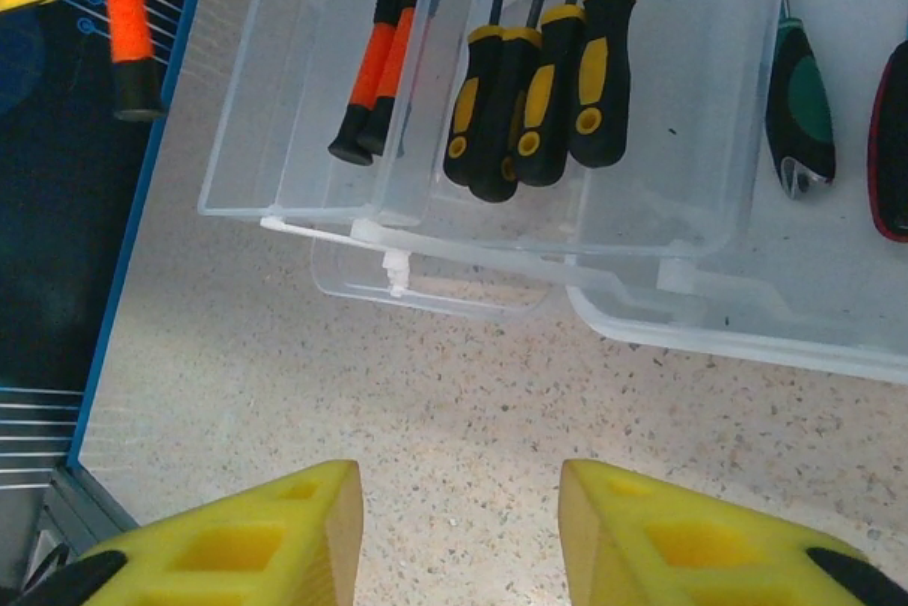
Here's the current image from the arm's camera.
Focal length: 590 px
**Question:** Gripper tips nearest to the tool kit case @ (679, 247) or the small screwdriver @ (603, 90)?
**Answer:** the tool kit case

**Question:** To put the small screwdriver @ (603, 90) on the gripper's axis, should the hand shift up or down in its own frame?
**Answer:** up

